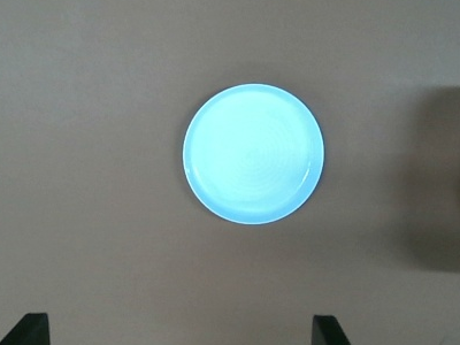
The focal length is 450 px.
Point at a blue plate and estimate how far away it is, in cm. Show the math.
Pixel: (254, 146)
Edges: (183, 154), (323, 154)
Span in the image = 323 − 183 = 140 px
Actual span ≈ 18.6 cm
Depth = focal length × actual span / span in the image = 450 × 18.6 / 140 = 59.8 cm
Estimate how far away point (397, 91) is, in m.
0.597
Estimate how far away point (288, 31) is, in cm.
58.7
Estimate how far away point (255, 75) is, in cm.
59.3
